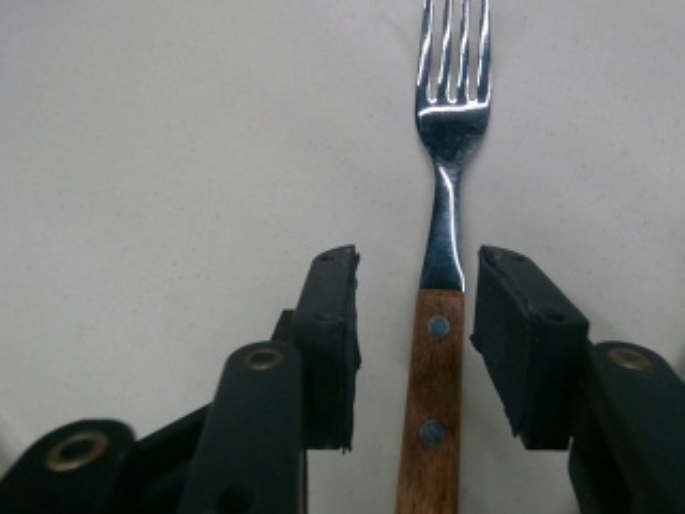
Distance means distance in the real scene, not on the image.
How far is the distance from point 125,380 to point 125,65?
0.112 m

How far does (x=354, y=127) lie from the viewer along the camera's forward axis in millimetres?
152

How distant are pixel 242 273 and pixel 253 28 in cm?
9.1

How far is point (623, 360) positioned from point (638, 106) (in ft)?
0.346

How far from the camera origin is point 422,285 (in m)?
0.131

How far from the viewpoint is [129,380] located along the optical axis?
0.143 m

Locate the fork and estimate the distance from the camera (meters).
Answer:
(446, 247), 0.135 meters

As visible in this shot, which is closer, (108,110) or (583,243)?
(583,243)

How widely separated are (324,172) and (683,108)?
0.113 meters

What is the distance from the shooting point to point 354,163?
149 millimetres

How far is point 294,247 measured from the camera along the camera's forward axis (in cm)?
14.5

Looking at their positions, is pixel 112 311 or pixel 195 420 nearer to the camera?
pixel 195 420

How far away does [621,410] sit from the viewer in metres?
0.058

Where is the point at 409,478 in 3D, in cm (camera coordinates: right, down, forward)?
(1.5, 4.9, 10.0)

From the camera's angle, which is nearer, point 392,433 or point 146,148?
point 392,433

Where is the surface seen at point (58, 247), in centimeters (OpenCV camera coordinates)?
(-9.3, -0.3, 16.0)

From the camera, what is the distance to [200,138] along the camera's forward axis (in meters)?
0.161

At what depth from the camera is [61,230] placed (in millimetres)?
161
